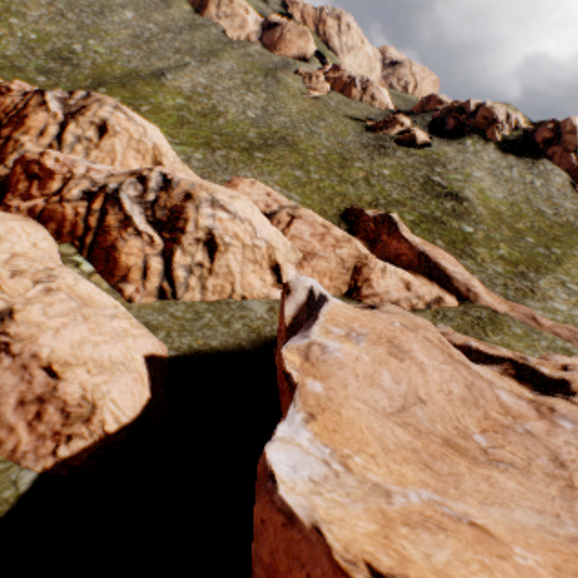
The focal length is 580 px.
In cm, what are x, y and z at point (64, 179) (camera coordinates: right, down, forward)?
(-1410, -707, 3797)

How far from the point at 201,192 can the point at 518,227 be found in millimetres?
35893

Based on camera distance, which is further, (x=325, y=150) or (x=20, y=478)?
(x=325, y=150)

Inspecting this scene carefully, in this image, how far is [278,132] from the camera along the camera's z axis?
7090 cm

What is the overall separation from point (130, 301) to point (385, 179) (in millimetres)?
37474

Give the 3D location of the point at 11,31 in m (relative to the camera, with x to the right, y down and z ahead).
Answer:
(-35.44, -33.34, 76.33)

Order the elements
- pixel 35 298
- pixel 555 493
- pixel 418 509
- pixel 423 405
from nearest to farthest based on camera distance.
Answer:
pixel 418 509
pixel 555 493
pixel 423 405
pixel 35 298

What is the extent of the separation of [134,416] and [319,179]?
134 feet

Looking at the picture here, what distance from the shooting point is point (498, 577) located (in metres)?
11.2

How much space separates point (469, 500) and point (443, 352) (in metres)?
8.78

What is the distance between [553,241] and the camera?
56213 millimetres

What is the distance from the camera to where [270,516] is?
1231 cm

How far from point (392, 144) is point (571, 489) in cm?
6065

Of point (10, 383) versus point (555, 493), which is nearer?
point (555, 493)

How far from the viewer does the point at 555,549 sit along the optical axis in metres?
12.7

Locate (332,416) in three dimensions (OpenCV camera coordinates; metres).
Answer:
(1.30, 3.56, 16.72)

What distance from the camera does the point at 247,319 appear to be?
34657 millimetres

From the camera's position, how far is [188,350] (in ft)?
101

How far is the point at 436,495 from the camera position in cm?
1466

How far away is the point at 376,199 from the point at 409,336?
36.6m

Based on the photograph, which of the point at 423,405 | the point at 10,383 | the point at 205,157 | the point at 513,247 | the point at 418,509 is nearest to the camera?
the point at 418,509

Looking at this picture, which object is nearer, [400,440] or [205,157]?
[400,440]

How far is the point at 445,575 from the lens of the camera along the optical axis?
10.8 metres
